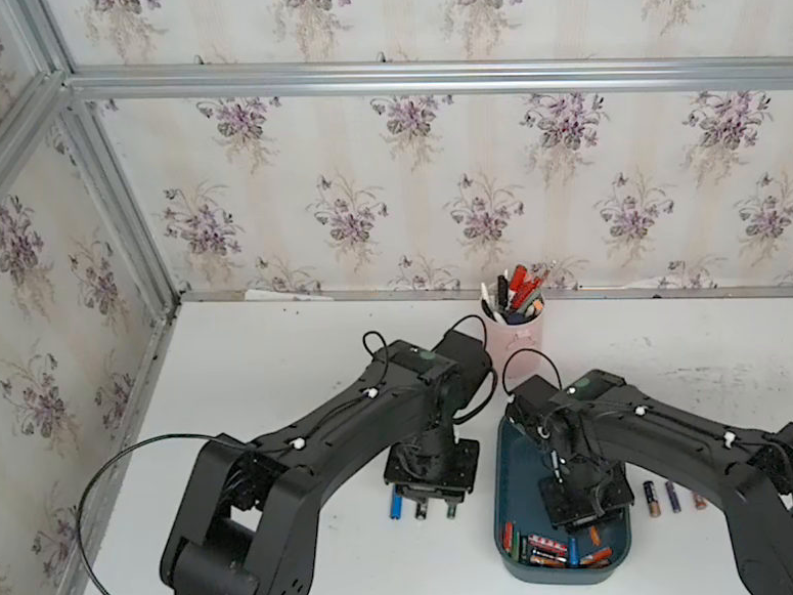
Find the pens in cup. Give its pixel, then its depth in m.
(517, 299), 1.086 m
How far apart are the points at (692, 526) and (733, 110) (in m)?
0.573
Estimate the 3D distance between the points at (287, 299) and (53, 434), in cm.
40.9
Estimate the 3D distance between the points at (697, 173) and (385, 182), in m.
0.465
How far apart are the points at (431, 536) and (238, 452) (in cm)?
47.9
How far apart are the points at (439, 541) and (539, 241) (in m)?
0.502
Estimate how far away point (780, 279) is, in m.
1.275
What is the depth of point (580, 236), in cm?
119.4
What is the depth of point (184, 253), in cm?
120.4
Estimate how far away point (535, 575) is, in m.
0.915
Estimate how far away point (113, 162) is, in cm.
105.1
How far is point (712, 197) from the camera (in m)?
1.149
